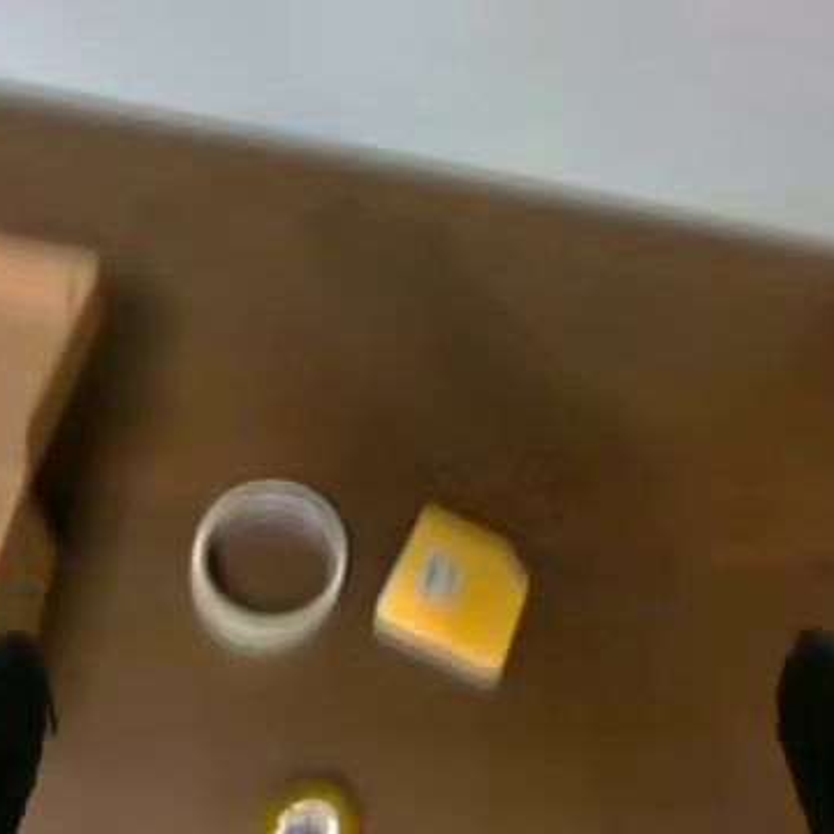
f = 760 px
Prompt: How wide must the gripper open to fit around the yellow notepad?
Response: about 8.3 centimeters

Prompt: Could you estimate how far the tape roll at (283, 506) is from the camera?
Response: about 48.1 centimeters

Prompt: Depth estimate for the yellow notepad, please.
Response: about 46.4 centimeters

